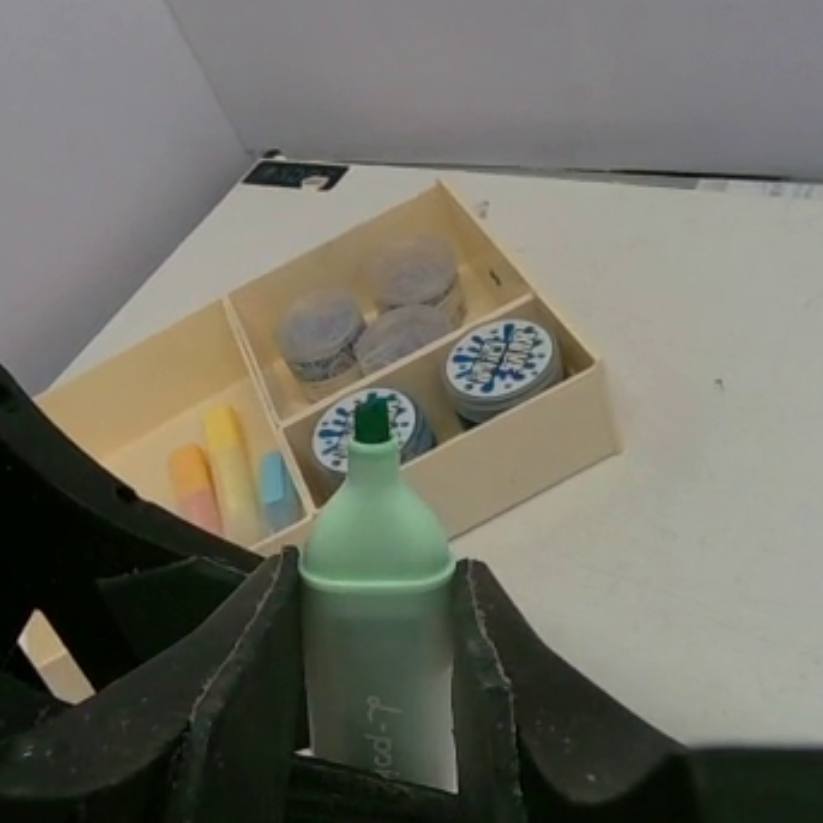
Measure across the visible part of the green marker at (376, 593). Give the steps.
Actual size ≈ 2.0 cm
Endpoints: (305, 593), (447, 593)
Size in the image = 447 − 305 = 142 px
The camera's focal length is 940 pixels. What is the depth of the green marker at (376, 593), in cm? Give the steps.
Depth = focal length × actual size ÷ size in the image = 940 × 2.0 ÷ 142 = 13.2 cm
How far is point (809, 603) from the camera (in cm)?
44.0
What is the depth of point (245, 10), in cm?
78.0
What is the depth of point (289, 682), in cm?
12.5
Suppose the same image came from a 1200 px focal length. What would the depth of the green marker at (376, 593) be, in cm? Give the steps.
Depth = focal length × actual size ÷ size in the image = 1200 × 2.0 ÷ 142 = 16.9 cm
